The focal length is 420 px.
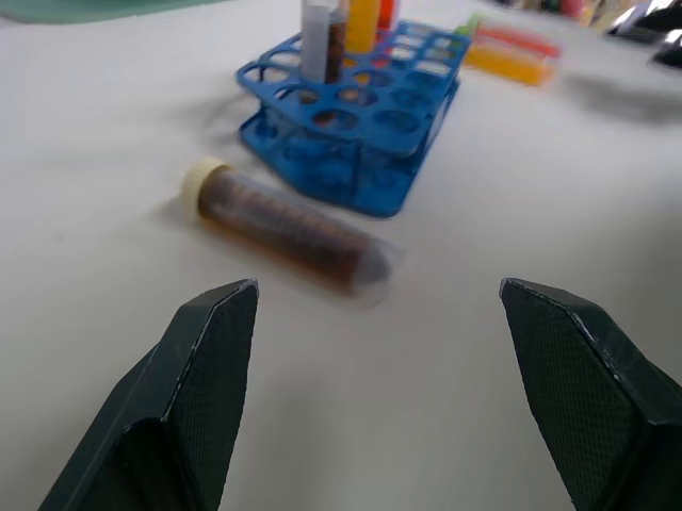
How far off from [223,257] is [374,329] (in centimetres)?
8.2

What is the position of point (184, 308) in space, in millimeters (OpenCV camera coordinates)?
(-28, 9, 76)

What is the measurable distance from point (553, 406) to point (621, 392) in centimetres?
1.9

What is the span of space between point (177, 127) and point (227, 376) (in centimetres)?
26.2

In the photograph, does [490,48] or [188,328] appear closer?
[188,328]

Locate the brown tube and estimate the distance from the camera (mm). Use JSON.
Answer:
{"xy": [285, 221], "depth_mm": 196}

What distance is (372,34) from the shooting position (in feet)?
1.035

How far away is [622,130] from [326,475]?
411mm

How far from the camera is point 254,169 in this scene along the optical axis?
0.269 meters

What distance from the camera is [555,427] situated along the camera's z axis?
0.077 m

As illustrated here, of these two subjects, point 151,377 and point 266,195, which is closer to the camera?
point 151,377

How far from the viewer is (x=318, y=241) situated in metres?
0.195

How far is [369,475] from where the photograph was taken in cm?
13.4

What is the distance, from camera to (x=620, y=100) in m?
0.436

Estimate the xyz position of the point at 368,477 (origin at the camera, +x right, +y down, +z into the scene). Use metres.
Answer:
(0.009, 0.070, 0.134)

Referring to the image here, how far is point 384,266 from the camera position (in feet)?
0.670

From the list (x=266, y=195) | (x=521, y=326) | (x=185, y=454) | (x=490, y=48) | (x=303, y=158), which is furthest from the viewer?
(x=490, y=48)

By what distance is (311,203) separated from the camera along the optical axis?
0.812 ft
